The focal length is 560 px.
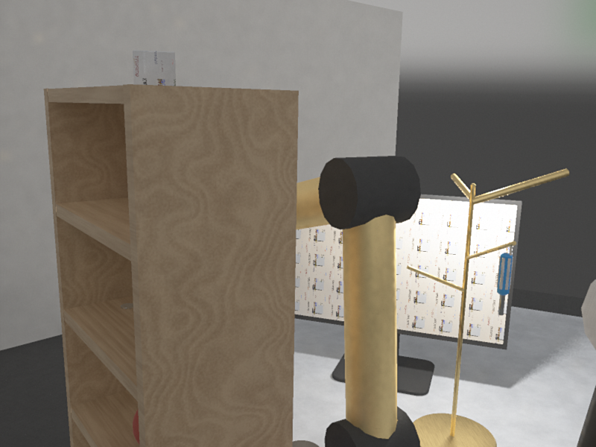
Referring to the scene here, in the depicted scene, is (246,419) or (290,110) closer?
(290,110)

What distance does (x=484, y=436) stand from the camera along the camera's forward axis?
1036mm

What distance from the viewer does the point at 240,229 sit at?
23.59 inches

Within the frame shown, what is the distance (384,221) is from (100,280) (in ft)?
1.381

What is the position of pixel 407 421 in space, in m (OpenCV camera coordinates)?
(0.168, 0.304, 0.853)

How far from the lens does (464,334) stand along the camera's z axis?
122.6 centimetres

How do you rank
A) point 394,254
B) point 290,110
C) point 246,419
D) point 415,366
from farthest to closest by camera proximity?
1. point 415,366
2. point 394,254
3. point 246,419
4. point 290,110

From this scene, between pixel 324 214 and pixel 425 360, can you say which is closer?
pixel 324 214

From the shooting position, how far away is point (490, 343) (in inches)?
47.66

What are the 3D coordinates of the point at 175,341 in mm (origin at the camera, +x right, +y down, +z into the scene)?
(-127, 122, 575)

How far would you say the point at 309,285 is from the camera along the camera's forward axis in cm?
132.7

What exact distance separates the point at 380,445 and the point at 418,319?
1.570ft

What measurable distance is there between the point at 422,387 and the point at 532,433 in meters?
0.238

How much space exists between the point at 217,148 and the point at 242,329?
20.5 cm

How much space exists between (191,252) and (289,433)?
0.937ft

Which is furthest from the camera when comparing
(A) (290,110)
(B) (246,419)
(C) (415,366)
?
(C) (415,366)

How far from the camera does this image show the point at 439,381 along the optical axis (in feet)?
4.168

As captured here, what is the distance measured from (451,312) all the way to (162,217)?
33.67 inches

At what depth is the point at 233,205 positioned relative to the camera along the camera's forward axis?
58.9cm

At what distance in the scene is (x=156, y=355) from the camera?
1.853 feet

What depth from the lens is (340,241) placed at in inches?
50.40

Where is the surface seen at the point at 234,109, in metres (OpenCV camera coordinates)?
(-0.065, -0.117, 0.569)

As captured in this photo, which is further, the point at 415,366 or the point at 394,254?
the point at 415,366
